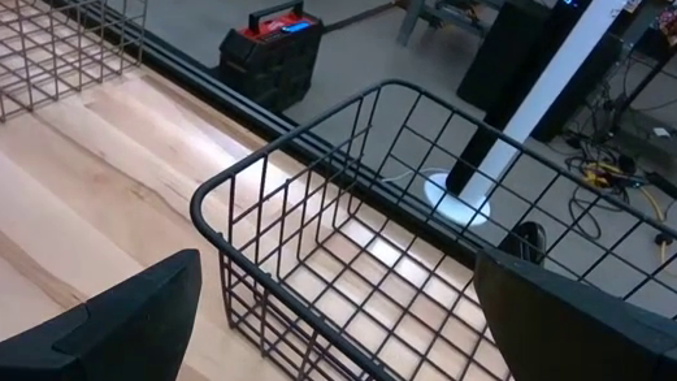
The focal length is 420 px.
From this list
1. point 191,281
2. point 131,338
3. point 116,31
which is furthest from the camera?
point 116,31

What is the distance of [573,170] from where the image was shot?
2342mm

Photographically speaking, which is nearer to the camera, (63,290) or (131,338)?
(131,338)

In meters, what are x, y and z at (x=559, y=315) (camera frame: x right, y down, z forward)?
(0.040, 0.023, 0.079)

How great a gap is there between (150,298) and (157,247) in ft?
0.82

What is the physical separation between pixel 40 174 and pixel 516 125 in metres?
1.53

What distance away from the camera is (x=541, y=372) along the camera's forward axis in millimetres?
85

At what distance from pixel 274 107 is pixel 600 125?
2.08 meters

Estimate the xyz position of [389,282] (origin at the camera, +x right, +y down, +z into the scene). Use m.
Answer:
(0.040, 0.075, 0.343)

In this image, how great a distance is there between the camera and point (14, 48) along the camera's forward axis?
42.4cm

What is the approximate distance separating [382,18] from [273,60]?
1823mm

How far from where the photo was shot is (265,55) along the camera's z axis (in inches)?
62.14

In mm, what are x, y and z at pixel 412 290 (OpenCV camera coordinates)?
(59, 81, 343)

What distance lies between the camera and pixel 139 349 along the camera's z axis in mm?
72

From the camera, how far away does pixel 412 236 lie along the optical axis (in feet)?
1.27

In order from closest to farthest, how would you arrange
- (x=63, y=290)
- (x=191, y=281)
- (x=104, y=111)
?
(x=191, y=281)
(x=63, y=290)
(x=104, y=111)

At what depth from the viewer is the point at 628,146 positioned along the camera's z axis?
2674mm

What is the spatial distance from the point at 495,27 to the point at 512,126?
95.5 cm

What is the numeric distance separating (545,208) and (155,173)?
201.4 cm

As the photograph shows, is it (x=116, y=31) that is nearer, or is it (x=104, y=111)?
(x=104, y=111)

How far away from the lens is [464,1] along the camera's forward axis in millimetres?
2960

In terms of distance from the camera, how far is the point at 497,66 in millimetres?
2321

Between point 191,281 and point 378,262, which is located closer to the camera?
point 191,281
